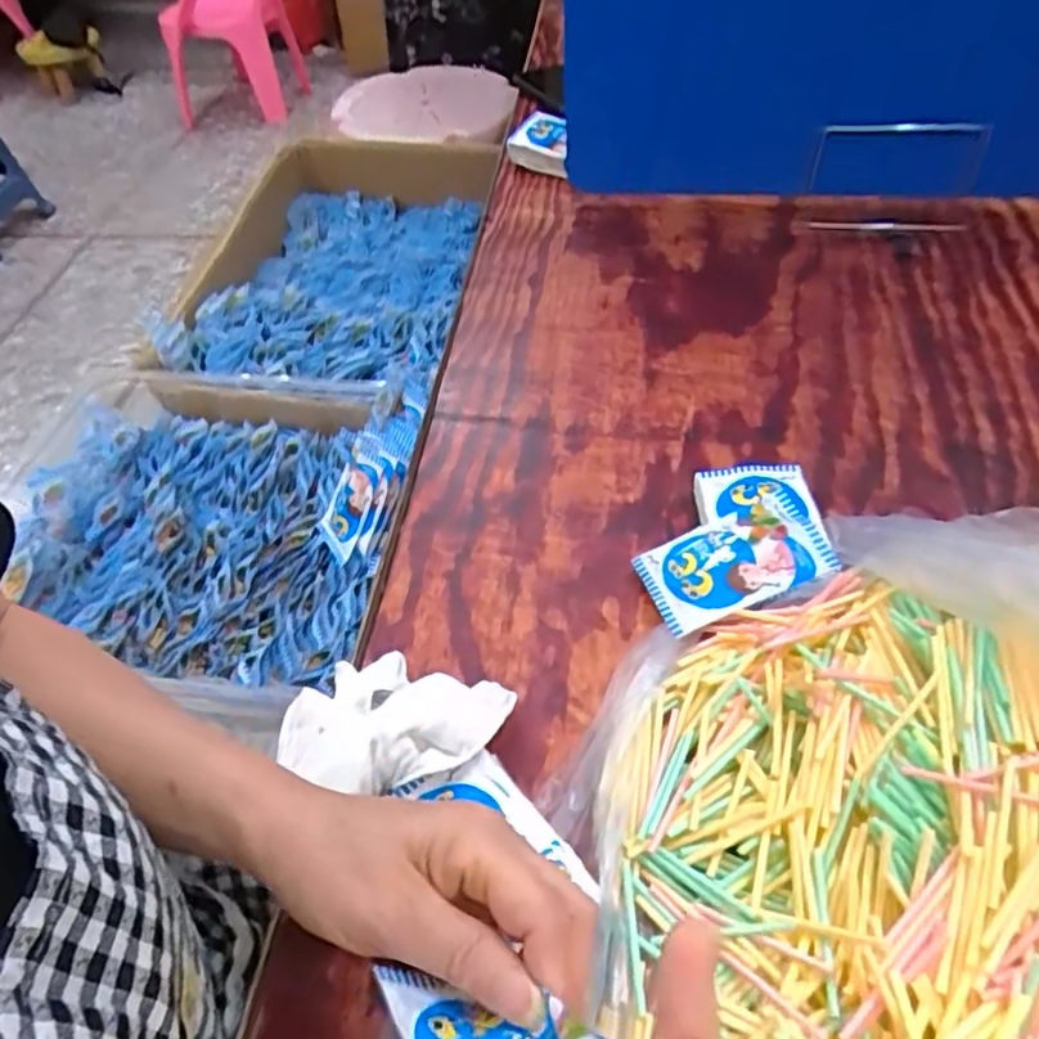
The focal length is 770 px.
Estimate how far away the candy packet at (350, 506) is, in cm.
68.0
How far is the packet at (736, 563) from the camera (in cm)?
46.4
